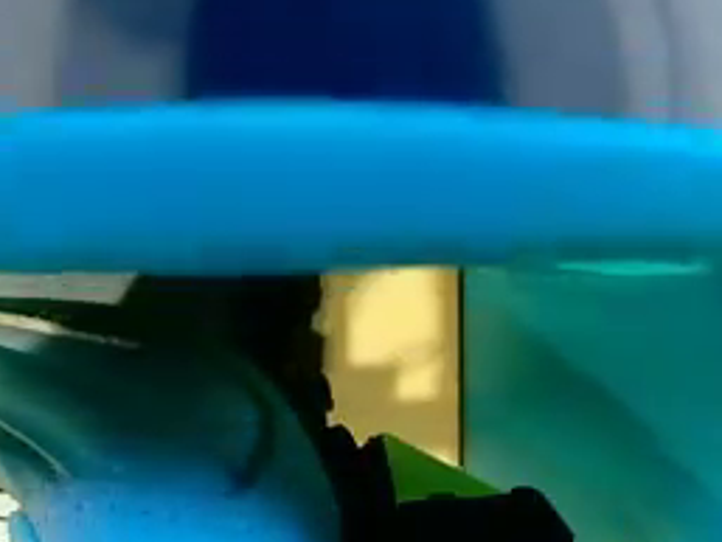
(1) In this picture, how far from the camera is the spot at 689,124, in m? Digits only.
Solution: 0.188
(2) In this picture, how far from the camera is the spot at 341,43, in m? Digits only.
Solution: 0.166
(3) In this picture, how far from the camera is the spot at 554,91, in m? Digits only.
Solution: 0.178
